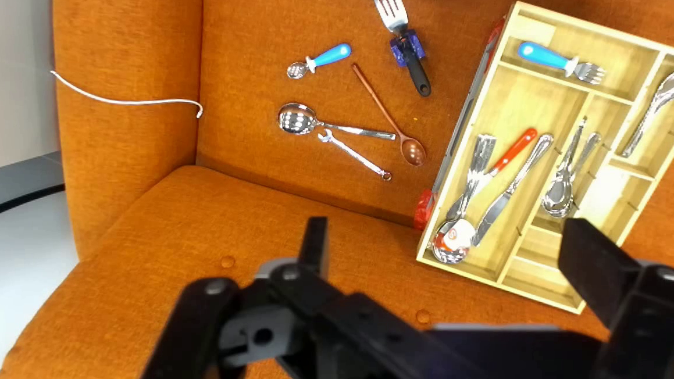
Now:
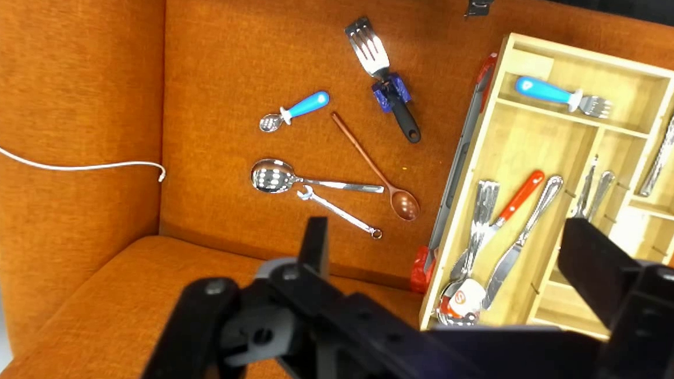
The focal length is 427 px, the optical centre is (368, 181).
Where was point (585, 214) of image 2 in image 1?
[570, 170]
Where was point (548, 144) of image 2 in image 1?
[543, 105]
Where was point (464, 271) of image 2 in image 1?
[459, 212]
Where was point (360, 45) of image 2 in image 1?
[382, 1]
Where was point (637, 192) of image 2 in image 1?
[618, 152]
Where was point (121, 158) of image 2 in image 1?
[166, 96]
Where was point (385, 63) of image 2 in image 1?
[404, 19]
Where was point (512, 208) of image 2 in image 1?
[506, 160]
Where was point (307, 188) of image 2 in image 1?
[327, 132]
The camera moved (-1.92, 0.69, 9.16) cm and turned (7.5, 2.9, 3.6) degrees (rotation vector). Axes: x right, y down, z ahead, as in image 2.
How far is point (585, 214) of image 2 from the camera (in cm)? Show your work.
In image 1: (570, 170)
Lens distortion: small
Without the rotation = (570, 170) rotated by (-7.5, -2.9, -3.6) degrees = (545, 214)
Shift in x = 545 - 585 = -40 px
Pixels from centre = 545 - 368 = 177 px
Depth = (focal length * move right - pixels from centre * move ahead) / shift = (427 * (-1.92) - 177 * 9.16) / (-40) = (-819.84 - 1621.32) / (-40) = -2441.16 / (-40) = 61.0 cm
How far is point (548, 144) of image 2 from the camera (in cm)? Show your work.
In image 1: (543, 105)
Lens distortion: small
Without the rotation = (543, 105) rotated by (-7.5, -2.9, -3.6) degrees = (513, 153)
Shift in x = 513 - 548 = -35 px
Pixels from centre = 513 - 368 = 145 px
Depth = (focal length * move right - pixels from centre * move ahead) / shift = (427 * (-1.92) - 145 * 9.16) / (-35) = (-819.84 - 1328.2) / (-35) = -2148.04 / (-35) = 61.4 cm
